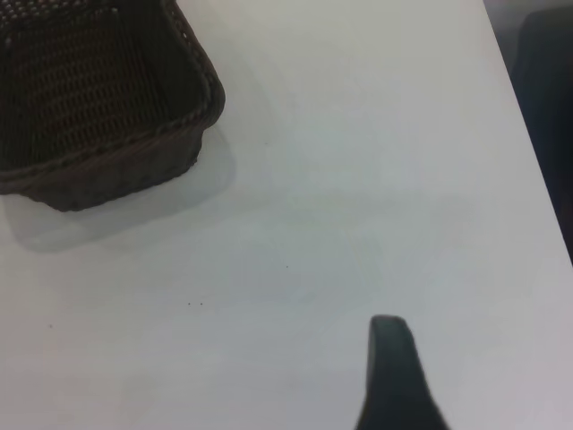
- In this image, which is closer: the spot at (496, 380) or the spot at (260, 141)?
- the spot at (496, 380)
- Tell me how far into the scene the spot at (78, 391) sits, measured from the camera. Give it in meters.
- 0.405 meters
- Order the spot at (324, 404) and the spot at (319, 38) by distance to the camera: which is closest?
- the spot at (324, 404)
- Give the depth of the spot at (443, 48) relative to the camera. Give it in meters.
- 0.611 meters
